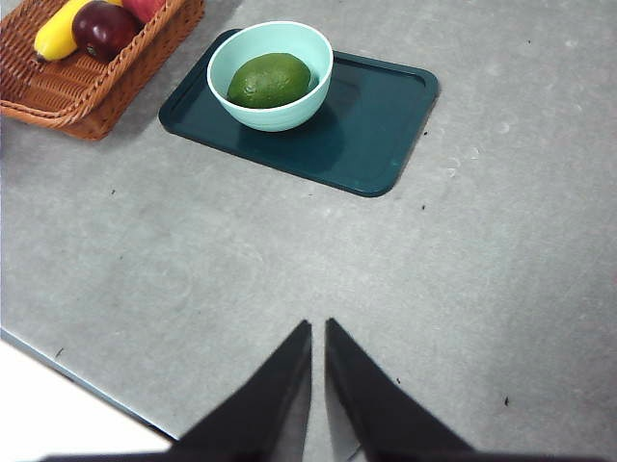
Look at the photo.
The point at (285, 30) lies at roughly 0.437 m from the camera.
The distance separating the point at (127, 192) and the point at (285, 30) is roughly 0.227 m.
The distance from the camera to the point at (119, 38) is 0.482 m.
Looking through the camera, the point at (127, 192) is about 0.433 m away.
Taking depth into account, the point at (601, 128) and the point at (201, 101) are 0.401 m apart.
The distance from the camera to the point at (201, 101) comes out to 0.482 m.
